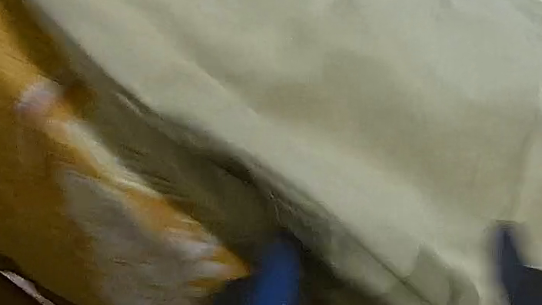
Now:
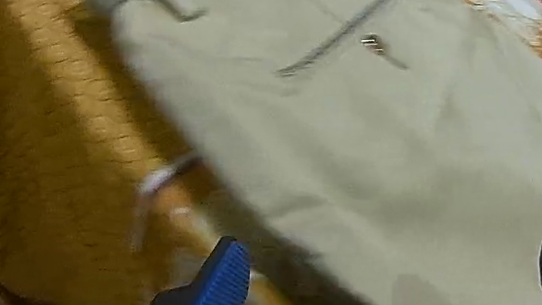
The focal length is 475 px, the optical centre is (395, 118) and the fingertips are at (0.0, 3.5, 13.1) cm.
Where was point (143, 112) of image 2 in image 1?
[27, 29]
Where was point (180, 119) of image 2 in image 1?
[55, 25]
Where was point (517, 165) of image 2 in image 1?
[413, 53]
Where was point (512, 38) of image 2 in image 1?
out of view
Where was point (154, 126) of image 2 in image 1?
[38, 43]
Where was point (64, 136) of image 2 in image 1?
out of view
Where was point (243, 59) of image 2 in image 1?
out of view
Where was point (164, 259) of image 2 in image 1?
[55, 179]
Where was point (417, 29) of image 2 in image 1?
out of view
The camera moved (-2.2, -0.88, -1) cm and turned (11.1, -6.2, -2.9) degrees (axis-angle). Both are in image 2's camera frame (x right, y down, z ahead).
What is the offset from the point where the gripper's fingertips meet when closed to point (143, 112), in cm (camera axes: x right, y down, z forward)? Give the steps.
Match in image 1: (27, 29)
Lens distortion: too large to triangulate
Depth: about 14.5 cm
Right of the camera: about -8.6 cm
Down from the camera: about -0.2 cm
From the fingertips = (right, down, depth) - fingertips = (-8.6, -0.2, 14.5) - (0.0, 3.5, 13.1) = (-8.6, -3.7, 1.4) cm
Would closing now pinch that exact spot? no
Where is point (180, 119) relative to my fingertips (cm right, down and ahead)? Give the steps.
Match in image 1: (55, 25)
Lens distortion: too large to triangulate
Depth: about 14.3 cm
Right of the camera: about -7.0 cm
Down from the camera: about 0.0 cm
From the fingertips = (right, down, depth) - fingertips = (-7.0, 0.0, 14.3) - (0.0, 3.5, 13.1) = (-7.0, -3.5, 1.2) cm
Would closing now pinch that exact spot? no
